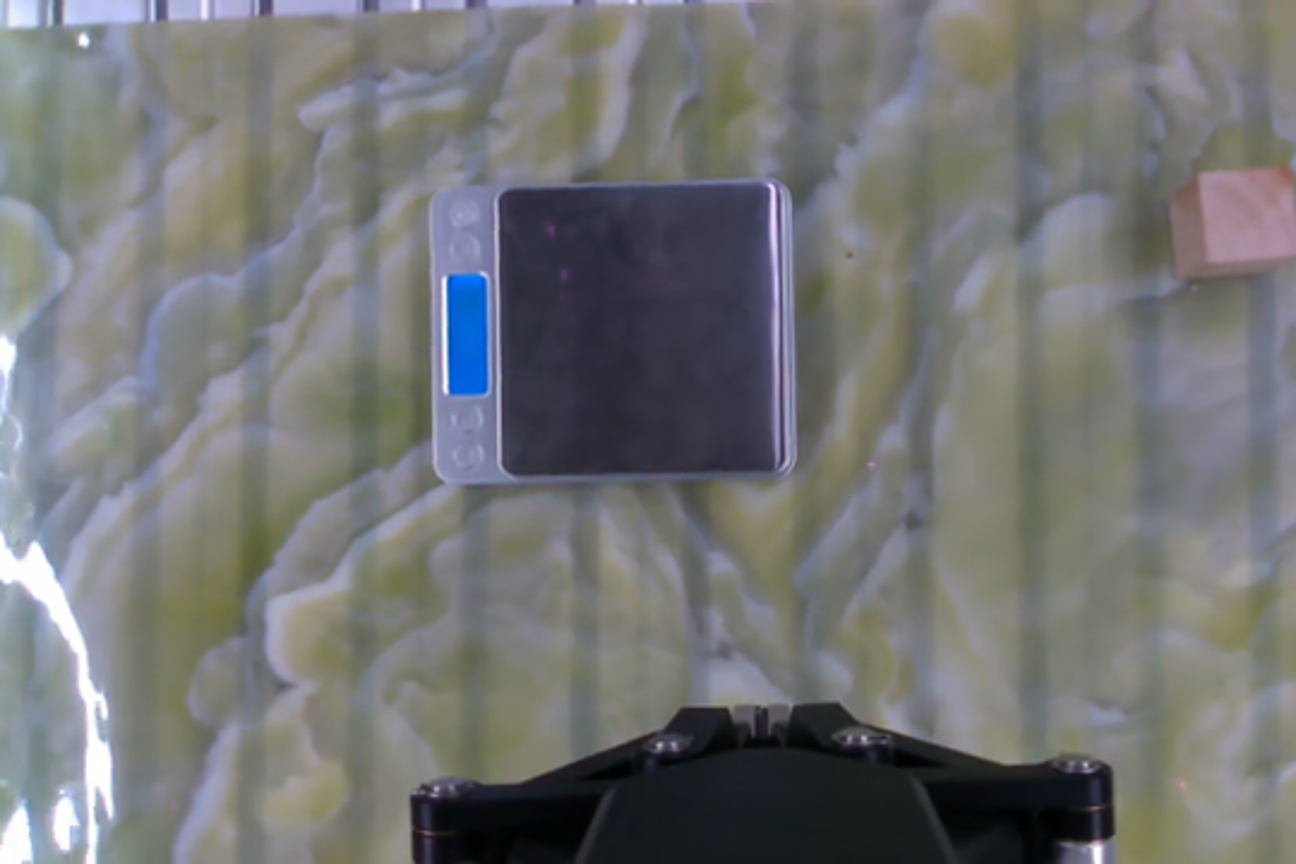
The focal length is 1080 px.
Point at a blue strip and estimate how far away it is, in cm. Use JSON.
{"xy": [464, 286], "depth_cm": 38.4}
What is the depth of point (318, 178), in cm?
39.9
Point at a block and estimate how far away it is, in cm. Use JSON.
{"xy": [1232, 207], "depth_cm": 35.6}
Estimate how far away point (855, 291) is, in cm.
39.1
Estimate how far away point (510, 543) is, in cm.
39.4
